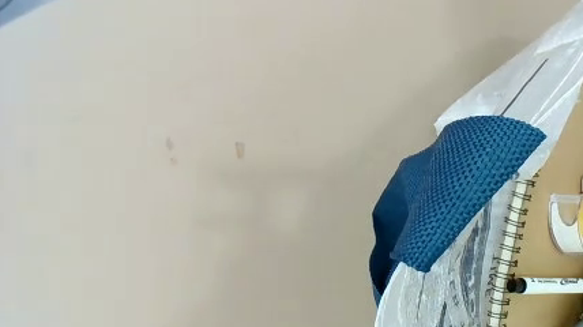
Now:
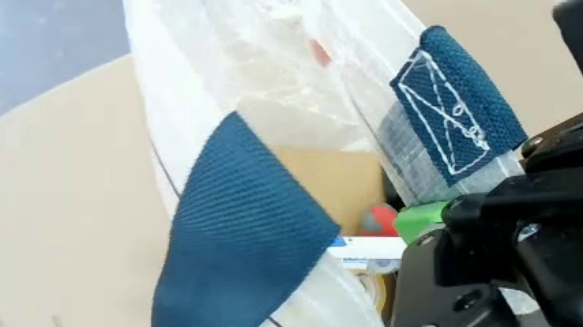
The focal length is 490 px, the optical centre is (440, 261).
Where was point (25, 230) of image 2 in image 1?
[214, 41]
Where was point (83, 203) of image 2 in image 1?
[290, 24]
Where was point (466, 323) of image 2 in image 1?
moved
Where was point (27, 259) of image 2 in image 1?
[212, 70]
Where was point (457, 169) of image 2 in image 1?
moved
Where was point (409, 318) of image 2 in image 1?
on the gripper
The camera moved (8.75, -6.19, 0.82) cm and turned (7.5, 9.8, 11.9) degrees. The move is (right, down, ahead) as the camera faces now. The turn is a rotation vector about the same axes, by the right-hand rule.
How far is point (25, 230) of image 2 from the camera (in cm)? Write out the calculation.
Same point in image 1: (214, 41)
Lens distortion: too large to triangulate
Depth by eye: about 31.7 cm
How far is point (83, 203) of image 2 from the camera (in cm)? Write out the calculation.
Same point in image 1: (290, 24)
Lens distortion: too large to triangulate
Depth by eye: about 33.8 cm
